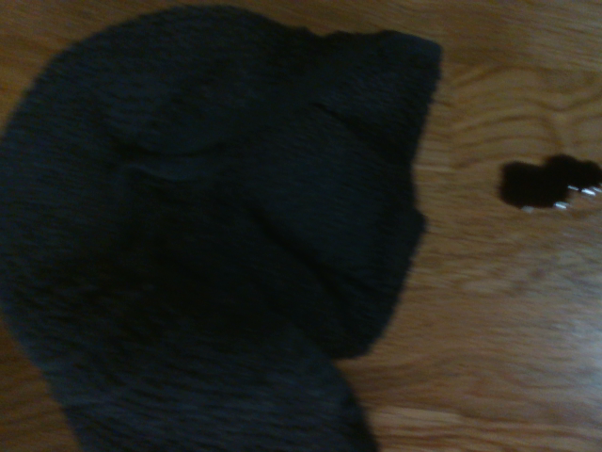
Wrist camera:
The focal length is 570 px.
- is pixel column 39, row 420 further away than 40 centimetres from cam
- no
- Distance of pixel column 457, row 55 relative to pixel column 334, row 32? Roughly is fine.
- around 6 centimetres
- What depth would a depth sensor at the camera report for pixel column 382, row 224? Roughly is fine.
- around 25 centimetres
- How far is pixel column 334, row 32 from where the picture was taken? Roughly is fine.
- around 27 centimetres
